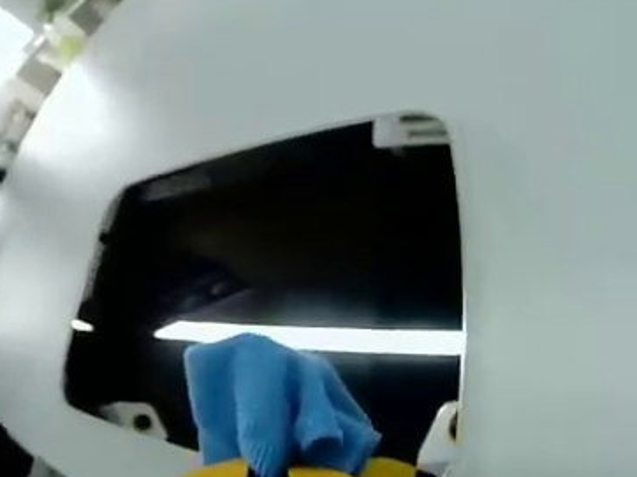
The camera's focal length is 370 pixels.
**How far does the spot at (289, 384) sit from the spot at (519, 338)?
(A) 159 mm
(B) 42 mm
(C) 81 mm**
C

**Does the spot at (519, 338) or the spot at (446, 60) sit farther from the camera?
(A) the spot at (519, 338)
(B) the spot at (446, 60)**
B

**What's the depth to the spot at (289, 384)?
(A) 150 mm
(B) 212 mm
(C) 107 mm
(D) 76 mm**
C

